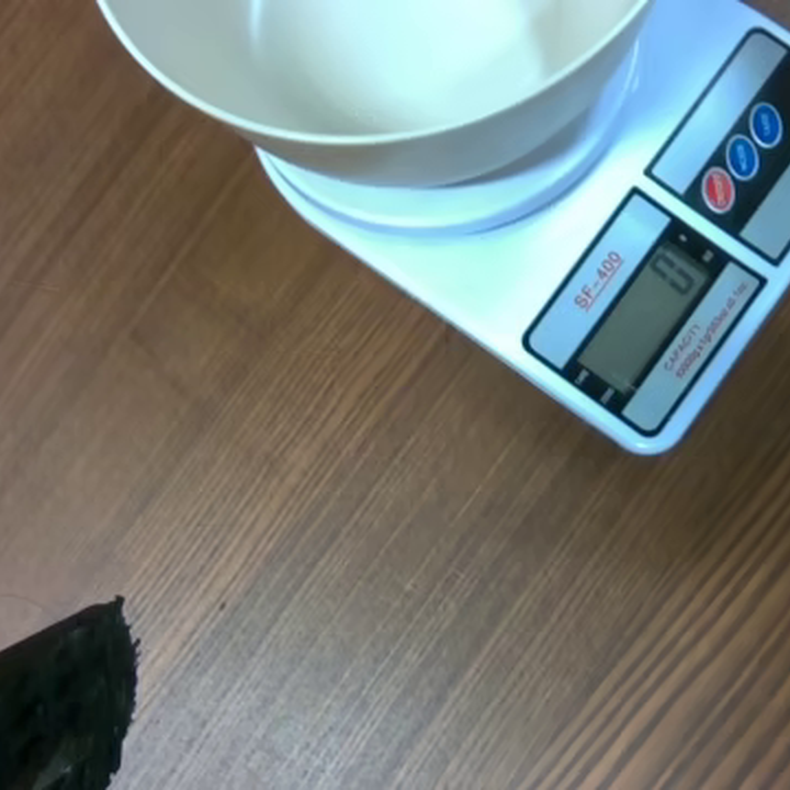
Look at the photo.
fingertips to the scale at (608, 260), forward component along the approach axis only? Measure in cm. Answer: 16.6 cm
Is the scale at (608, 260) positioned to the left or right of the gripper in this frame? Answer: Right
